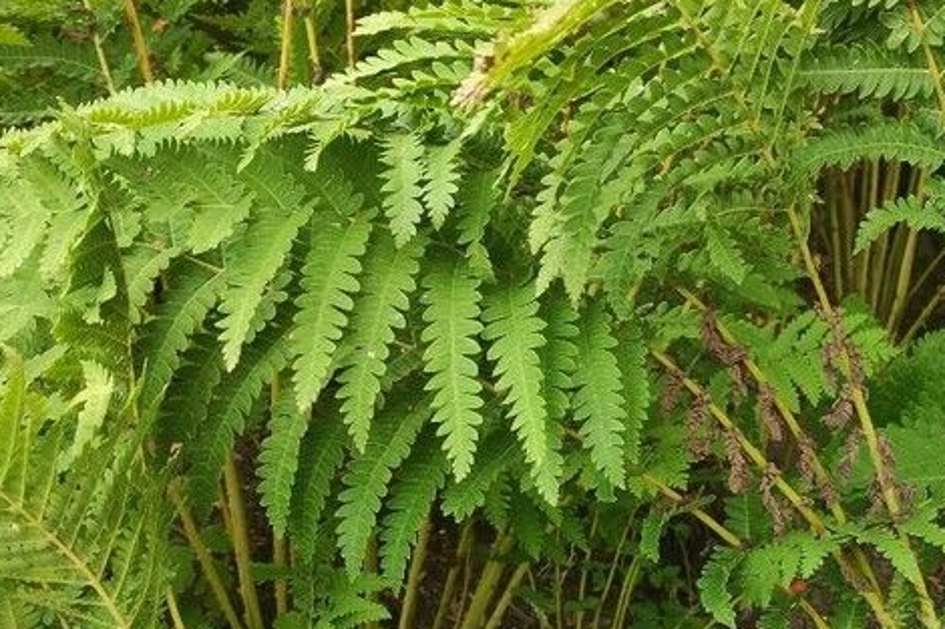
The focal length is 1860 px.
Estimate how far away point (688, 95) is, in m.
1.009
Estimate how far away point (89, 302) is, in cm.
106.1
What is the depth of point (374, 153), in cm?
108.6
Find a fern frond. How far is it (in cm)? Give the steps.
Pixel: (523, 380)
Edges: (505, 288), (551, 503)
Size in the image = sqrt((551 - 505)**2 + (503 - 288)**2) = 220 px
Real size ~ 12.5 cm
Distance from the camera = focal length * real size / size in the image = 1860 * 12.5 / 220 = 105.7 cm
